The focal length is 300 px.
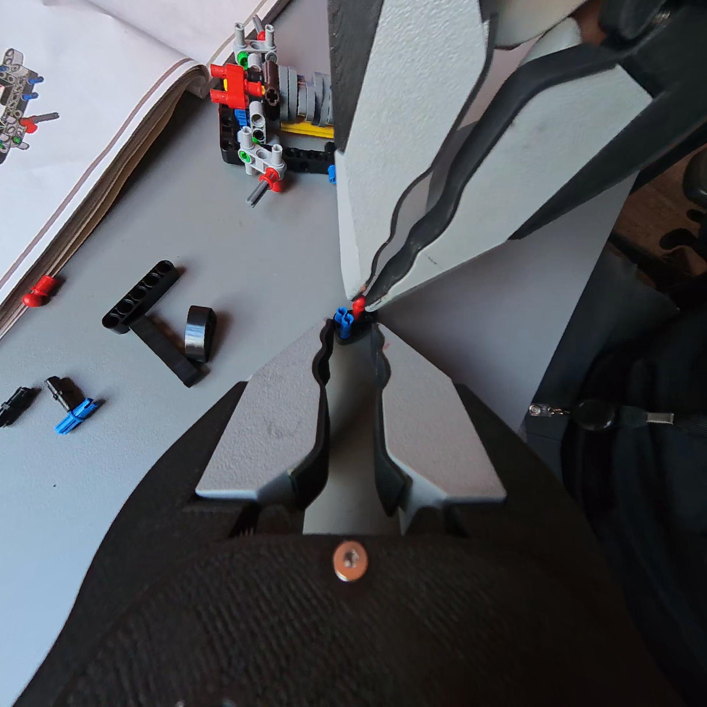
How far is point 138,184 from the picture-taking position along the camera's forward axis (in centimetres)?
15.2

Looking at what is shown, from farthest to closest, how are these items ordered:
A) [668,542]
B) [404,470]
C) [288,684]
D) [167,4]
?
[668,542], [167,4], [404,470], [288,684]

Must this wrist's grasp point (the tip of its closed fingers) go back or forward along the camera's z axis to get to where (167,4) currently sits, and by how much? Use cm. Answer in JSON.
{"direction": "forward", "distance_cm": 2.4}

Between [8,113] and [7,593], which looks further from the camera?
[8,113]

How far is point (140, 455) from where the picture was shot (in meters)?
0.124

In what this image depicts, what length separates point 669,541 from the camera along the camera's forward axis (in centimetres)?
19.8

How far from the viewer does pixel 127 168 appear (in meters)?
0.146

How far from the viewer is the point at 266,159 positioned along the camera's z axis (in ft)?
0.491

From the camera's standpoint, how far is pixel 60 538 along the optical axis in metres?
0.112

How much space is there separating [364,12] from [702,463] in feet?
0.980

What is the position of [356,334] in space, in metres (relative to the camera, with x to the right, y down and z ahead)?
(0.002, -0.009, 0.151)

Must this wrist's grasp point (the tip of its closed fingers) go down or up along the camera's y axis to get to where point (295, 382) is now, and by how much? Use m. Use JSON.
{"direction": "down", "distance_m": 0.024}

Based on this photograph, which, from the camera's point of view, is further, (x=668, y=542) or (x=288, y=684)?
(x=668, y=542)

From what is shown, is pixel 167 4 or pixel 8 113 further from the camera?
pixel 167 4

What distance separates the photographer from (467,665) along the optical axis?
0.040 m

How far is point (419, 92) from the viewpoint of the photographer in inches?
2.79

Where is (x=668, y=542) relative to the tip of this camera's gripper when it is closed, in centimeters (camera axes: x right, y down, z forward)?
(21.1, 14.1, 4.6)

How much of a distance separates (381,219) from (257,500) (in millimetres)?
87

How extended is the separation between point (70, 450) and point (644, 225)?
1.724 meters

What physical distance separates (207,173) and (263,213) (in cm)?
3.7

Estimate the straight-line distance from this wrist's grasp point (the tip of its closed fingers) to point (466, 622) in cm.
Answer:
12.3

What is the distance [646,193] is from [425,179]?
64.83 inches

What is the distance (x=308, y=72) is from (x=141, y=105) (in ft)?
0.355

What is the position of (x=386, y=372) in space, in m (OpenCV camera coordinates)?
(0.011, 0.006, 0.100)

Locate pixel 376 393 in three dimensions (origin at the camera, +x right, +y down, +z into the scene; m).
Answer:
(0.012, 0.020, 0.151)

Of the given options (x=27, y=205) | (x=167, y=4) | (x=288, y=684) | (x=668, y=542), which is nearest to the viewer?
(x=288, y=684)

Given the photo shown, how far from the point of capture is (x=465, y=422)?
81 millimetres
